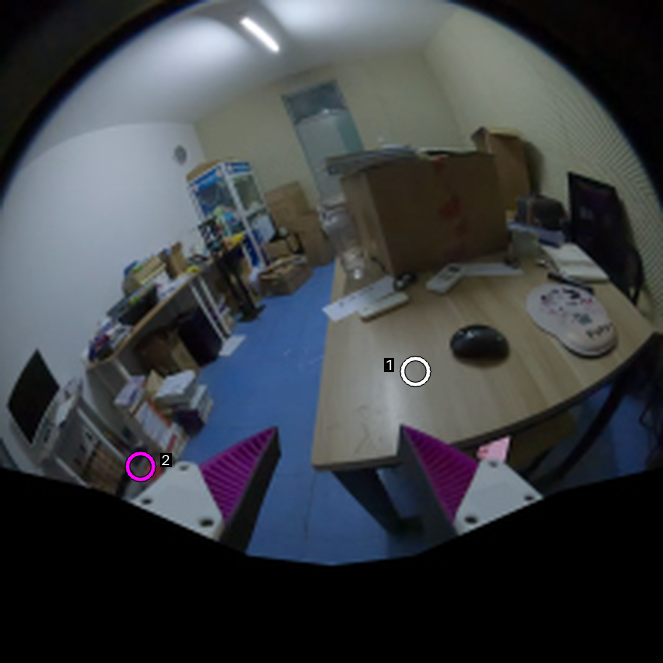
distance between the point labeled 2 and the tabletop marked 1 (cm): 180
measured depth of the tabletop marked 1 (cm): 40
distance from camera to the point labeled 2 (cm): 115
